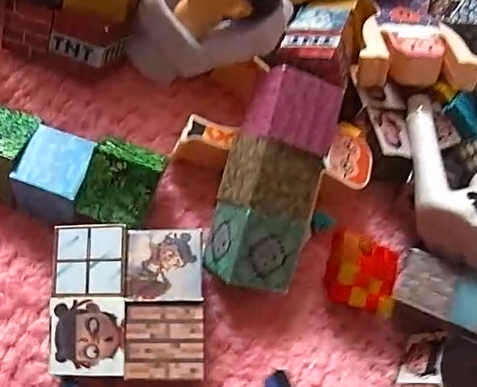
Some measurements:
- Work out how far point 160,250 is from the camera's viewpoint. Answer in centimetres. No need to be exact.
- Somewhere near 12cm.
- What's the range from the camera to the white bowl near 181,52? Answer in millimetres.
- Depth: 141mm.
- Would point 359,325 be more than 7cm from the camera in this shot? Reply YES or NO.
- YES
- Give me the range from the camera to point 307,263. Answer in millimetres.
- The depth is 153mm.
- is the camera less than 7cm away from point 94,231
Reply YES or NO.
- NO
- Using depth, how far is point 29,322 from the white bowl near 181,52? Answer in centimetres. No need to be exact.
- Just about 10cm.
